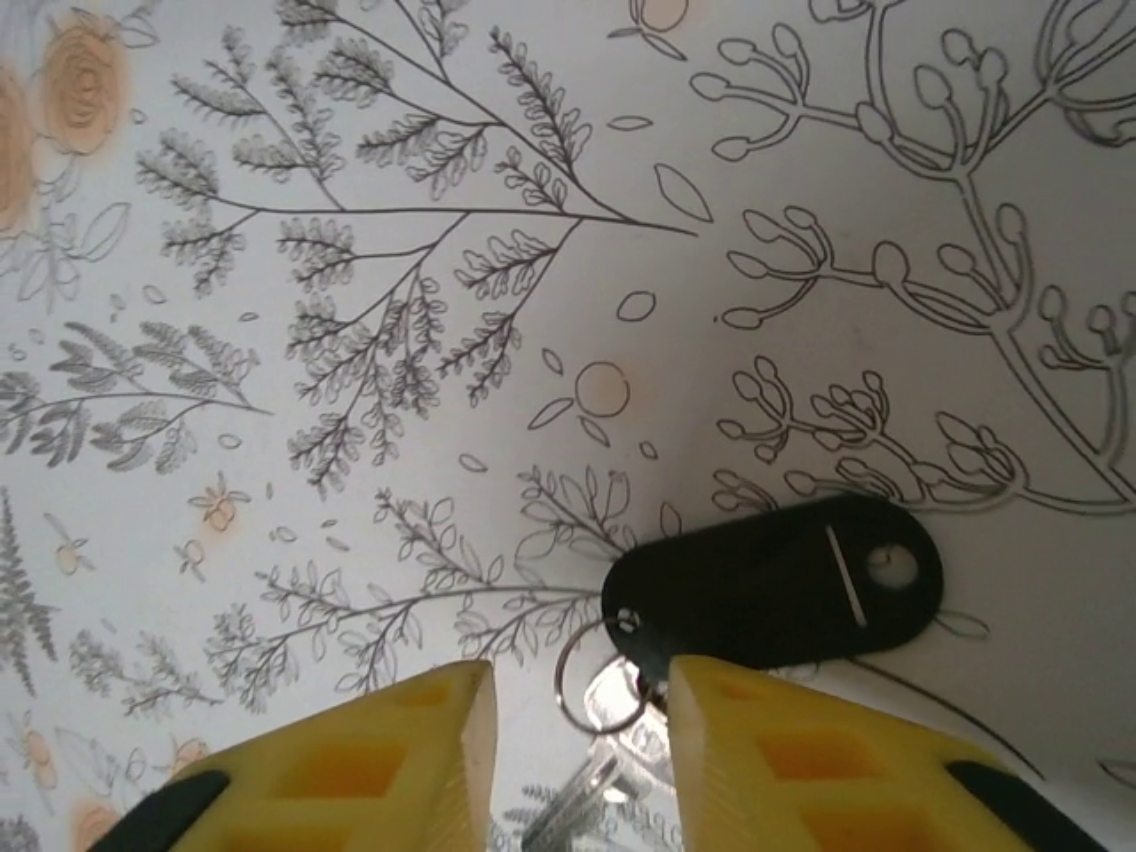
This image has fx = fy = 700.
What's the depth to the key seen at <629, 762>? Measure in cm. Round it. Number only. 12
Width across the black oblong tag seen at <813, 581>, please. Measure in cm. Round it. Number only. 2
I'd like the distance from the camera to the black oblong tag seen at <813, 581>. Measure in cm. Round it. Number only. 10
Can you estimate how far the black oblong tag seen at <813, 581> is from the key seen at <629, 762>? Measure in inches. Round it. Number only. 2
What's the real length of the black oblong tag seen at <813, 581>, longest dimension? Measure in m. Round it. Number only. 0.05
